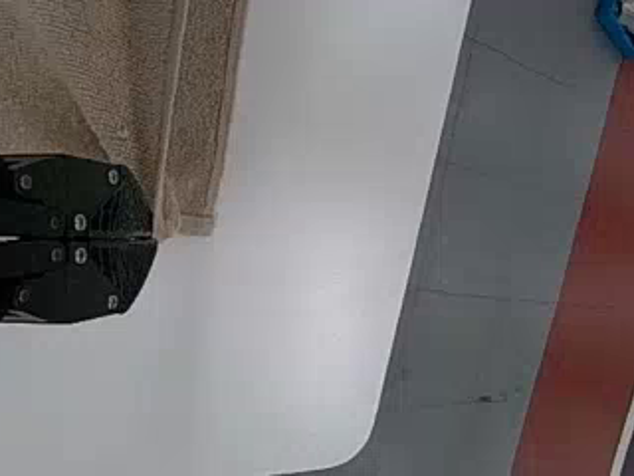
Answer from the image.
the spot at [539, 207] distance to camera:
65.3 in
the spot at [419, 119] distance to camera:
13.9 in
the spot at [278, 58] distance to camera:
11.5 in
the spot at [351, 292] distance to camera:
13.9 in
